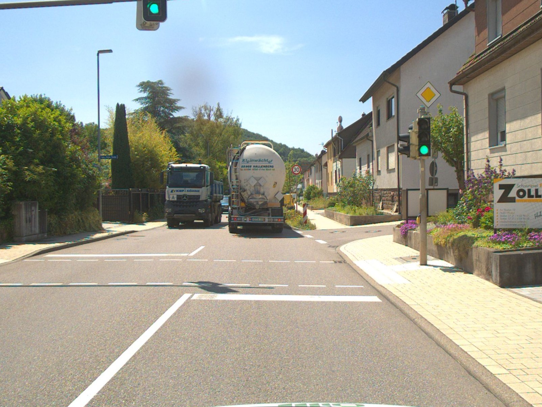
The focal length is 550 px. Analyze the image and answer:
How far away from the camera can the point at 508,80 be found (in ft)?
48.0

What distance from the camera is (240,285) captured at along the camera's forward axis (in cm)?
1003

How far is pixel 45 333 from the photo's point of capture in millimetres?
6368

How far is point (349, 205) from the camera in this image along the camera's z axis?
35.5m

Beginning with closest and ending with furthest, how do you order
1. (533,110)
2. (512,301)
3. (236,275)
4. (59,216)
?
(512,301) < (236,275) < (533,110) < (59,216)

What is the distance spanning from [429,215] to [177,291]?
10.8 metres

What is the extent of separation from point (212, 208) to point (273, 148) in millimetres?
10059

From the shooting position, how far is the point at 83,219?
2427cm

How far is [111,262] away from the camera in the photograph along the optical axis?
13653 millimetres

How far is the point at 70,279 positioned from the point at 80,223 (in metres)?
13.9

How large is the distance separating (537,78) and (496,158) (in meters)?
3.02

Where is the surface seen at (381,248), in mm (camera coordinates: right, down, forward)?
(3242, 1261, 15854)

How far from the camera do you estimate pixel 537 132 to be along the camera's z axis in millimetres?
13029

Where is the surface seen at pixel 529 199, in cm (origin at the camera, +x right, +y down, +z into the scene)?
(488, -7, 1016)

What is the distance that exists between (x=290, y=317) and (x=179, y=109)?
6940cm

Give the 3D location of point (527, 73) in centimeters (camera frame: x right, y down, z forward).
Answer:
(644, -310, 1346)

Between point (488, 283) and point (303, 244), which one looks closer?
point (488, 283)

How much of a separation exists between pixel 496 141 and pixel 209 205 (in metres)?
18.6

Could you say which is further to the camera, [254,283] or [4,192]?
[4,192]

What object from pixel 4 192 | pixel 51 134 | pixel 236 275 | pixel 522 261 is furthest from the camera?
pixel 51 134

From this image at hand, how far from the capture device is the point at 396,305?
8.13 metres

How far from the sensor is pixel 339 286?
1002 centimetres

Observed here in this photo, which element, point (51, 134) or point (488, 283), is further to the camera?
point (51, 134)
